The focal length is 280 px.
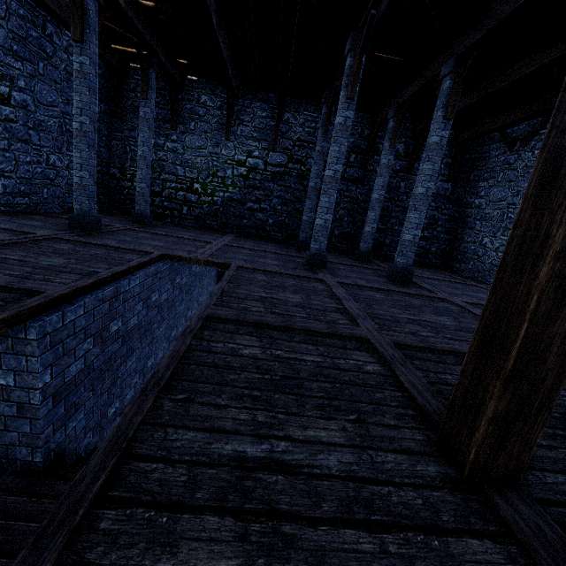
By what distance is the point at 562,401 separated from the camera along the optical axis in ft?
9.07

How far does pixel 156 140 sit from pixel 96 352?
36.5 feet

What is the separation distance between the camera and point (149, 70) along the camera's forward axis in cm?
924

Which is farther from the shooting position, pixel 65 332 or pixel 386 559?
pixel 65 332

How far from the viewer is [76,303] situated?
11.0 feet

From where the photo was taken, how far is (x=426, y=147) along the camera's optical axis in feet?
23.9

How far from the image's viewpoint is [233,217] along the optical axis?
12852 millimetres

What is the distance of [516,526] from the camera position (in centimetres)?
139

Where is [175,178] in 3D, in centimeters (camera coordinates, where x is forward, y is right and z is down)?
(1248, -474, -462)

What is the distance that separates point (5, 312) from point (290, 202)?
1114cm

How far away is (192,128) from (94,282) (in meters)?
10.6

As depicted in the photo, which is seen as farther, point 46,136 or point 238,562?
point 46,136

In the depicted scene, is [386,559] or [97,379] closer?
[386,559]

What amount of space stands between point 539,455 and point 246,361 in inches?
87.7

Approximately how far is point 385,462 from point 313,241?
247 inches

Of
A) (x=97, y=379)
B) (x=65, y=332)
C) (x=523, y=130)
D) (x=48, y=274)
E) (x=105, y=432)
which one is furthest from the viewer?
(x=523, y=130)

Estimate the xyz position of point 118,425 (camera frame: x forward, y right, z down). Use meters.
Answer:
(1.57, -0.92, 0.79)

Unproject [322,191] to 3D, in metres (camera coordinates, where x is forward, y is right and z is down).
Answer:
(7.34, 1.02, -2.37)

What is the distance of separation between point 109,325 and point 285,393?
3277mm

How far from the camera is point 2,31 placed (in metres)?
7.08

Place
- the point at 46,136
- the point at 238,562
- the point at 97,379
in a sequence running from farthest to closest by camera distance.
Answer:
the point at 46,136
the point at 97,379
the point at 238,562

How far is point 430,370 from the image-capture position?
2.96 meters

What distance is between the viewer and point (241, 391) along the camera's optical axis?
82.4 inches
